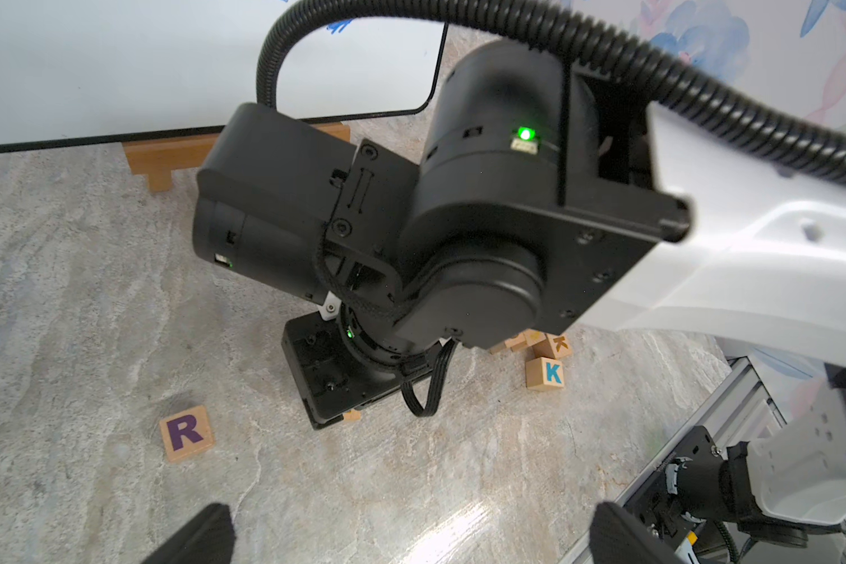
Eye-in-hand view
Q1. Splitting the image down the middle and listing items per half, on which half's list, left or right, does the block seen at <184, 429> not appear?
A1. right

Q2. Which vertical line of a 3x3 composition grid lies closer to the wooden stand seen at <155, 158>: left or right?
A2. left

